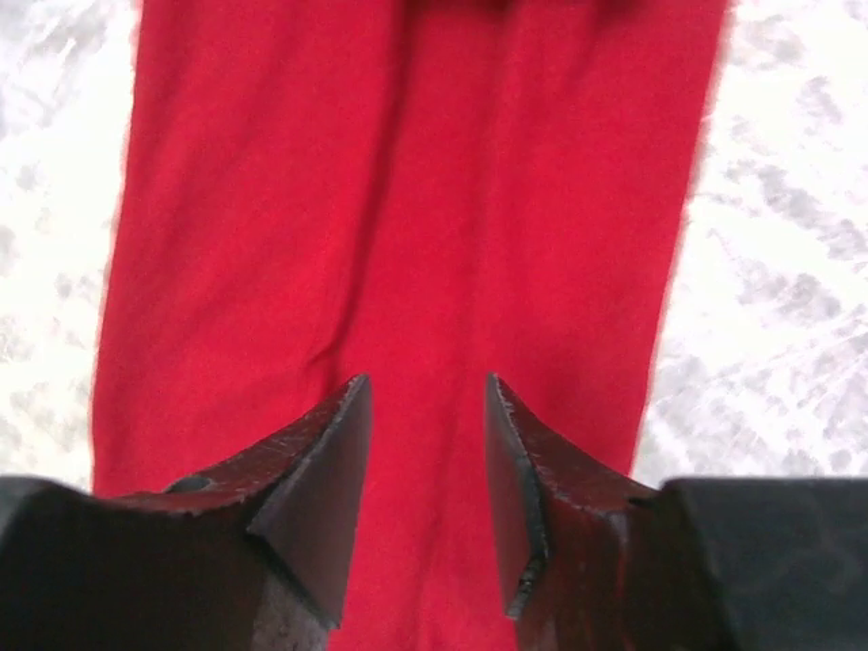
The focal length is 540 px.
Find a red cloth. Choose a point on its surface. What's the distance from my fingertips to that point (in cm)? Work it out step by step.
Where the fingertips would meet: pixel (425, 389), depth ≈ 14.9 cm
Red cloth: pixel (423, 195), depth ≈ 24.3 cm
Ahead = object depth − fingertip depth = 24.3 − 14.9 = 9.4 cm
Right of the fingertips ≈ -0.4 cm
Down from the fingertips ≈ -7.6 cm
Distance = √(ahead² + right² + down²) = √(9.4² + (-0.4)² + (-7.6)²) = 12.1 cm
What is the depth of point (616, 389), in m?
0.26
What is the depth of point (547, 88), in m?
0.23
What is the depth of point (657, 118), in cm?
23.7
